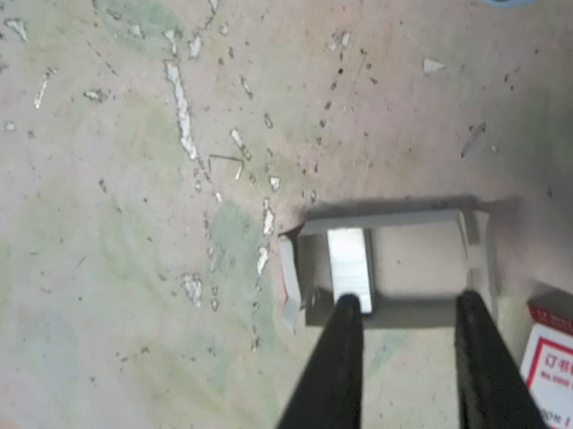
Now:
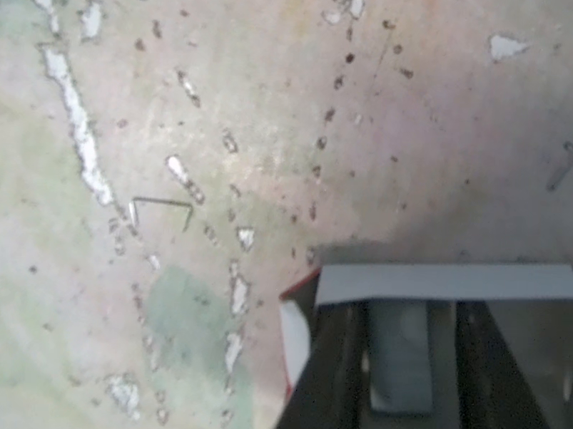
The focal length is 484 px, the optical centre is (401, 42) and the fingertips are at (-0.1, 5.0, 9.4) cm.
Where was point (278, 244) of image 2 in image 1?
[294, 188]
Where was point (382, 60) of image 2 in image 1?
[359, 73]
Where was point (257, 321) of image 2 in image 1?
[278, 239]
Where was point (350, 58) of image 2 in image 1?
[340, 71]
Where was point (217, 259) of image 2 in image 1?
[256, 197]
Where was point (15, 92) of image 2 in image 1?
[147, 88]
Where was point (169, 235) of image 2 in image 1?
[228, 180]
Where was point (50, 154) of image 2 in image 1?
[163, 126]
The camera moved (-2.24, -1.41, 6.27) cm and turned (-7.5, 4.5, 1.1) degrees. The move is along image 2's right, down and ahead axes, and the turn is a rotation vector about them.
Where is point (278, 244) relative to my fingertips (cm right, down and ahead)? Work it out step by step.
Same point in image 1: (294, 188)
Lens distortion: small
Without the rotation = (294, 188) rotated by (7.5, -4.5, -1.1) degrees = (259, 126)
Shift in y = 126 − 244 = -118 px
Pixels from centre = 126 − 42 = 84 px
Depth = (focal length × move down − pixels from centre × move ahead) / shift = (484 × (-1.41) − 84 × 6.27) / (-118) = (-682.44 − 526.68) / (-118) = -1209.12 / (-118) = 10.2 cm
Right of the camera ≈ -2.6 cm
Down from the camera ≈ 4.0 cm
Offset = (right, down, depth) − fingertips = (-2.6, 4.0, 10.2) − (-0.1, 5.0, 9.4) = (-2.5, -1.0, 0.8) cm
Would the fingertips close on that exact spot? maybe
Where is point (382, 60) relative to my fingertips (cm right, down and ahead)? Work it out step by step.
Same point in image 1: (359, 73)
Lens distortion: small
Without the rotation = (359, 73) rotated by (7.5, -4.5, -1.1) degrees = (320, 11)
Shift in x = 320 − 382 = -62 px
Pixels from centre = 320 − 401 = -81 px
Depth = (focal length × move right − pixels from centre × move ahead) / shift = (484 × (-2.24) − (-81) × 6.27) / (-62) = (-1084.16 − (-507.87)) / (-62) = -576.29 / (-62) = 9.3 cm
Right of the camera = (x − centre x) × depth / focal length = (382 − 401) × 9.3 / 484 = -0.4 cm
Down from the camera = (y − centre y) × depth / focal length = (60 − 42) × 9.3 / 484 = 0.3 cm
Offset = (right, down, depth) − fingertips = (-0.4, 0.3, 9.3) − (-0.1, 5.0, 9.4) = (-0.3, -4.7, -0.1) cm
Would the fingertips close on that exact spot? no
